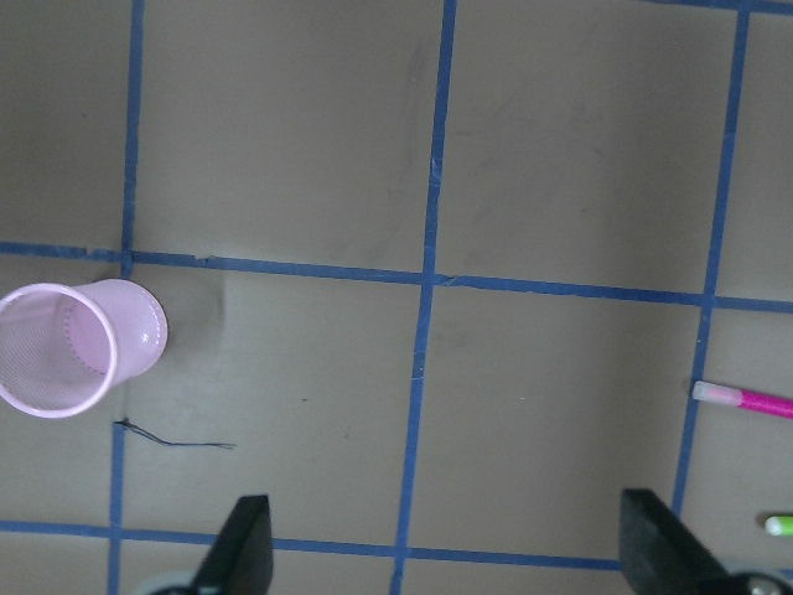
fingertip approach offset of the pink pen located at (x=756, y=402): 32.2cm.
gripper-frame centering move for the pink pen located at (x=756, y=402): Right: 29.0cm and down: 6.7cm.
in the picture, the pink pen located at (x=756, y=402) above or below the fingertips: Above.
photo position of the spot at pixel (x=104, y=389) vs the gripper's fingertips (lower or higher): Higher.
